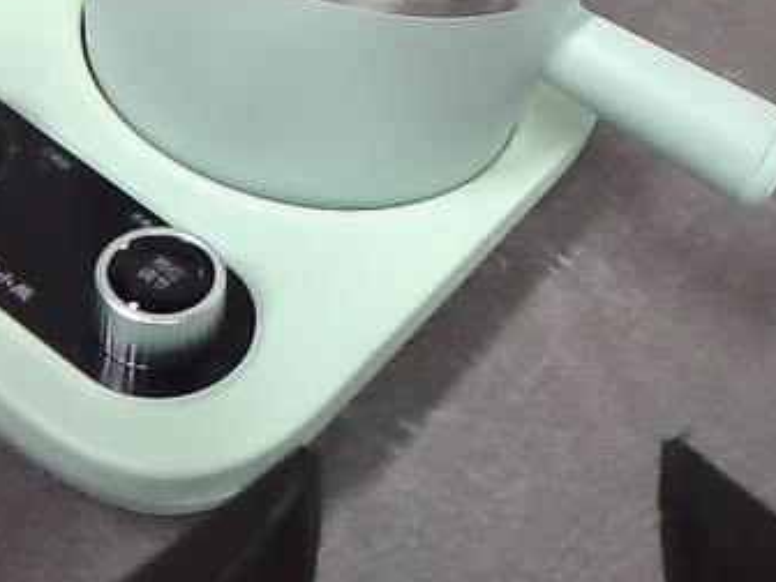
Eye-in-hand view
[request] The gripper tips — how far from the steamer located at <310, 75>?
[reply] about 18.4cm
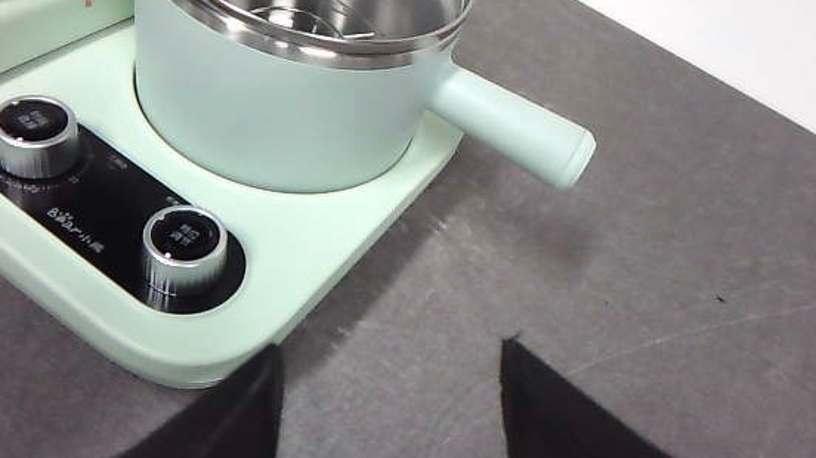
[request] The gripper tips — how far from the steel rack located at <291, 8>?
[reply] about 28.4cm
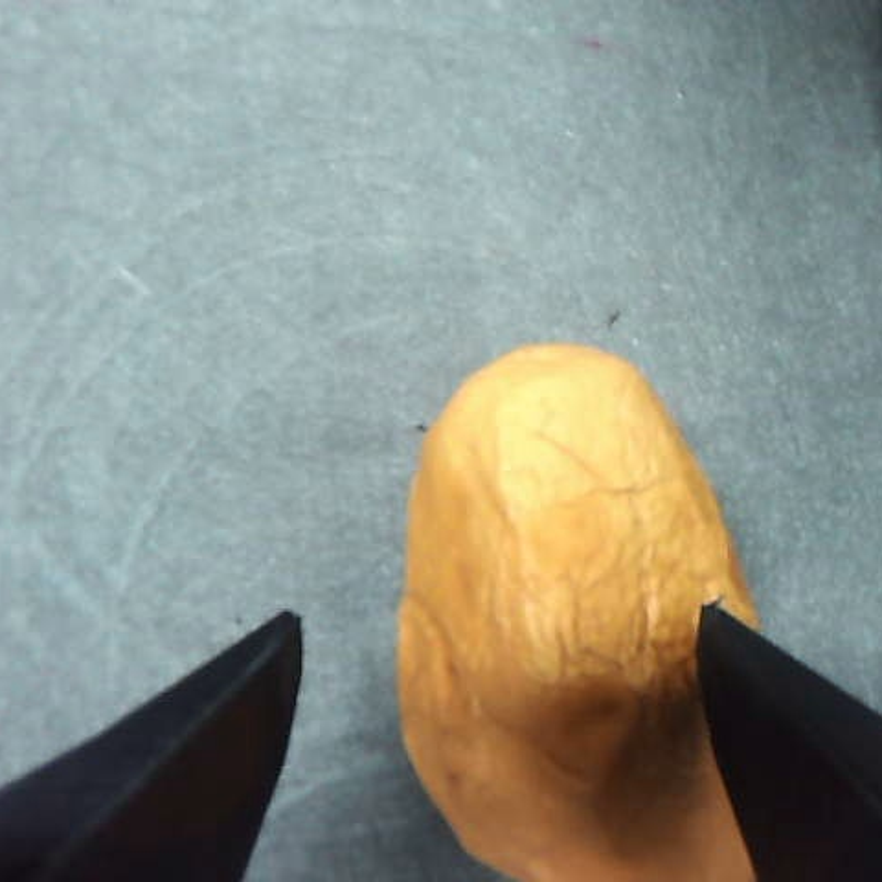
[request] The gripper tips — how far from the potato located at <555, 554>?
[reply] about 1.6cm
